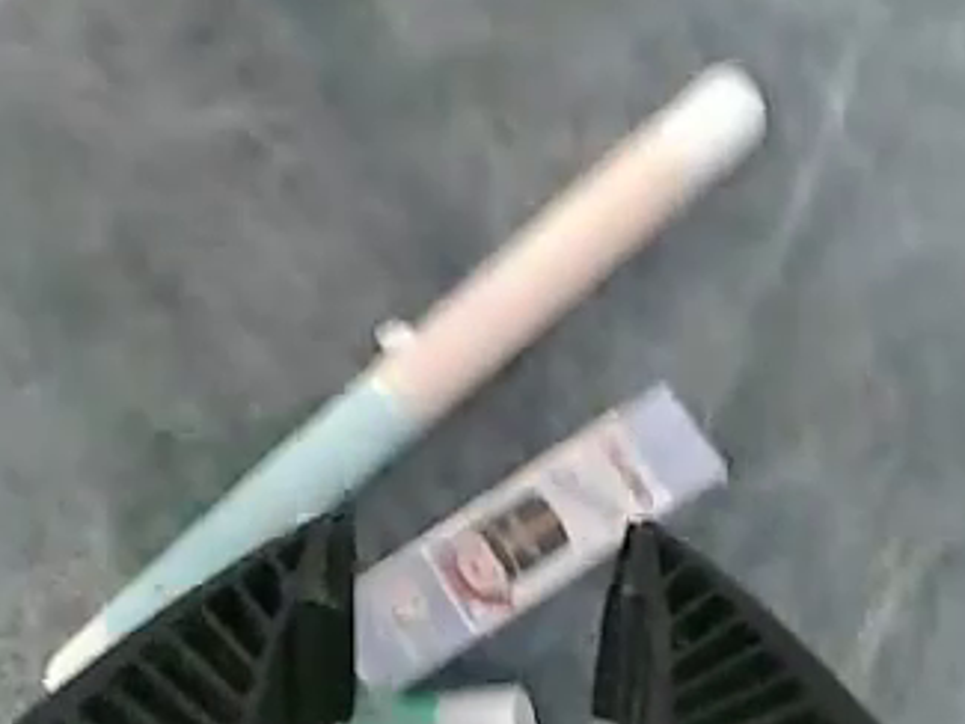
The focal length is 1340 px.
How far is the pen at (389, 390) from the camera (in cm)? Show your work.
Physical size ≈ 14.7 cm
Endpoints: (44, 676), (758, 86)
Size in pixels = √((758 - 44)² + (676 - 86)²) = 926 px
Depth = focal length · physical size / size in pixels = 1340 · 14.7 / 926 = 21.3 cm
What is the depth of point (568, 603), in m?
0.20
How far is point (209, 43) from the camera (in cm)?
23.2
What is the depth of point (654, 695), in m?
0.11
